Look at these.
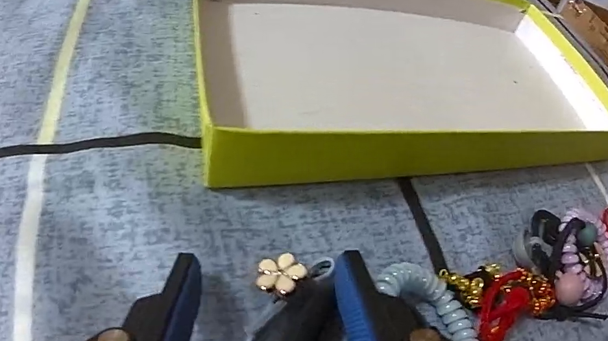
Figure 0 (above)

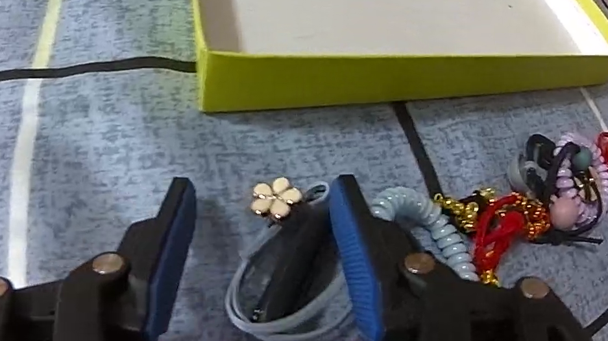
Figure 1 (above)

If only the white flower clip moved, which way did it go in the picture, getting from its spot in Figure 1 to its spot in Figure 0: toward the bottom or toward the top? toward the bottom
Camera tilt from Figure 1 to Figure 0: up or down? up
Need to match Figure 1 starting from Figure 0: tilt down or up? down
